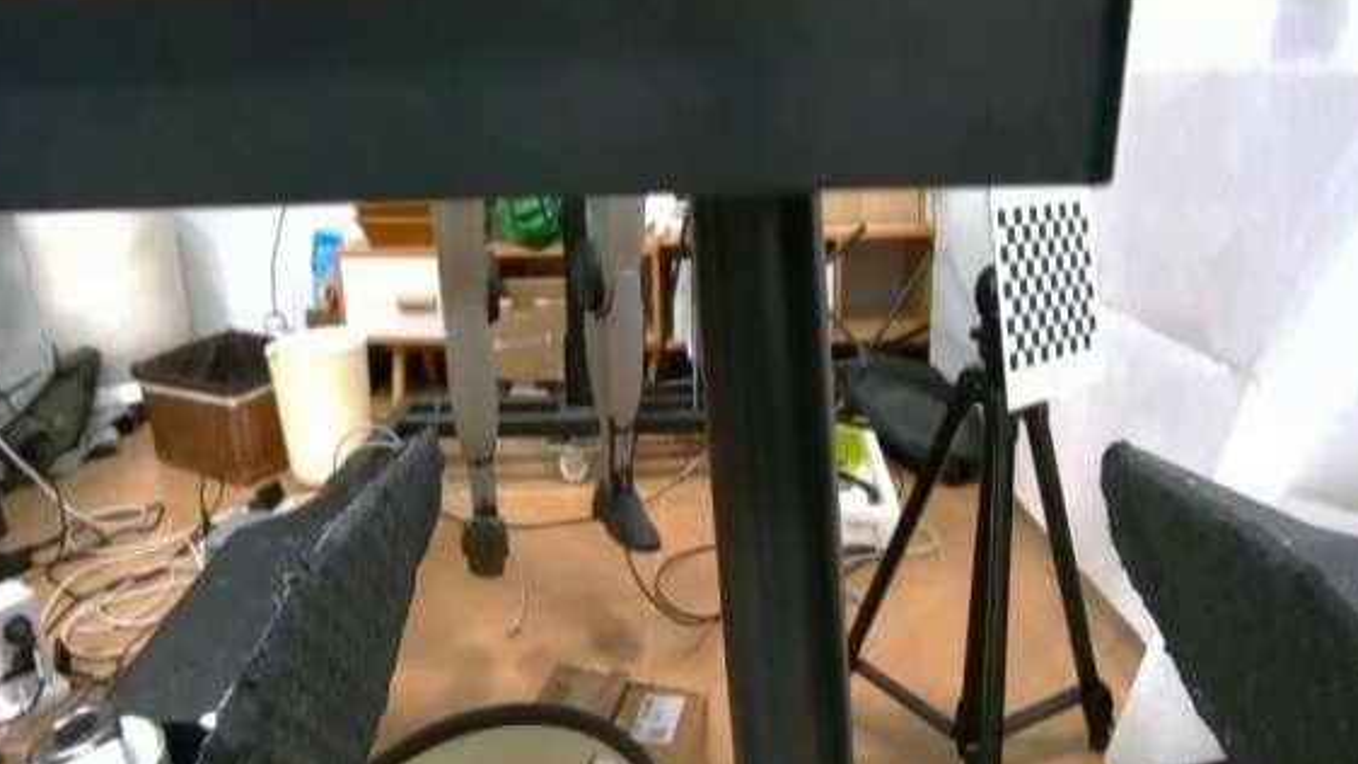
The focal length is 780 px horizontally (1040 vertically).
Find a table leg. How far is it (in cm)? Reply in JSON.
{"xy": [774, 593], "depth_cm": 28.1}
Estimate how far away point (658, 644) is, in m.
1.444
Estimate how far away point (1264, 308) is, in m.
0.971
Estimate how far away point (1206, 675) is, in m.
0.098
